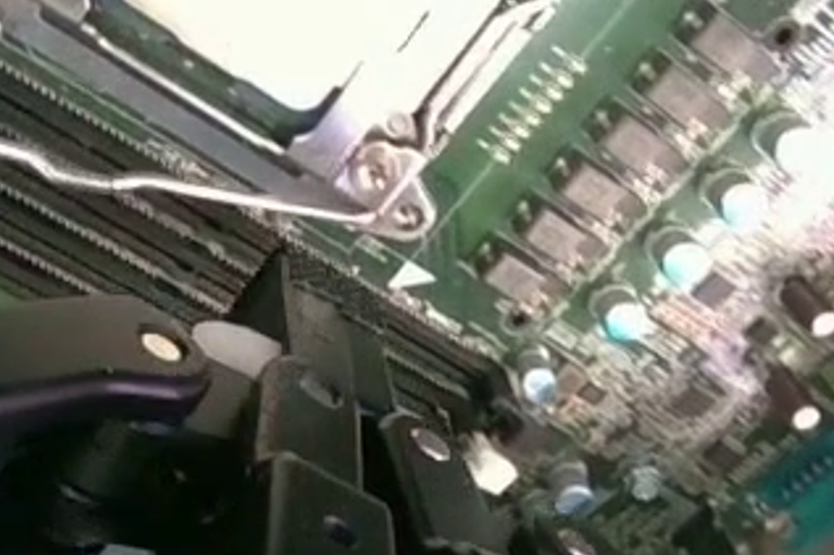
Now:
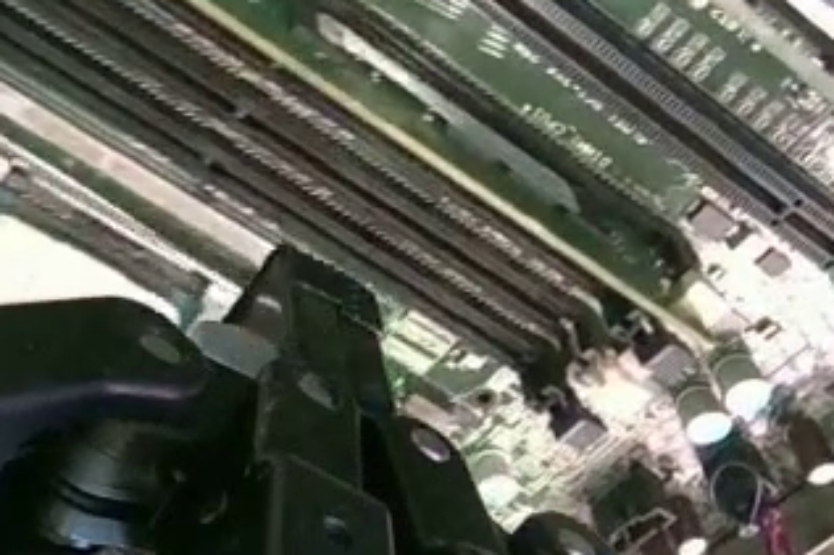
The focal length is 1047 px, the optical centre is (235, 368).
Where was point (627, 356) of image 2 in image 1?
out of view
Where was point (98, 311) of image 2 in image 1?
on the gripper
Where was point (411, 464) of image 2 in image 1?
on the gripper
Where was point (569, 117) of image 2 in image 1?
out of view
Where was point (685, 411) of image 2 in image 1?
out of view
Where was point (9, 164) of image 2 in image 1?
out of view
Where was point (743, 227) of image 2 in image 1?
out of view
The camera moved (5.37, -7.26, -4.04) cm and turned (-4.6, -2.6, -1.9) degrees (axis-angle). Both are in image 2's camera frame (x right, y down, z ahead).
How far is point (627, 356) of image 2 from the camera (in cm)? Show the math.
In image 1: out of view, so can't triangulate
Depth by eye ≈ 17.9 cm
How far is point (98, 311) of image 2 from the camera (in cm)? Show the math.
In image 1: it moves with the camera, so can't triangulate
Depth by eye ≈ 11.4 cm
